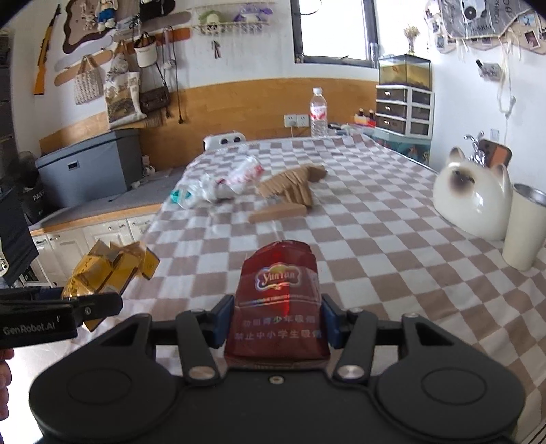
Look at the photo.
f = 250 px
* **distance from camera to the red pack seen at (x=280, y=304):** 11.9 centimeters
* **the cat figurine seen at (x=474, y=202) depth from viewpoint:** 29.3 centimeters
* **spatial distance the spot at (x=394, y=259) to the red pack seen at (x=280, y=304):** 20.9 centimeters
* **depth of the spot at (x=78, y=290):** 16.0 centimeters
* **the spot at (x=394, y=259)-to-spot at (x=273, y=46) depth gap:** 103.2 centimeters
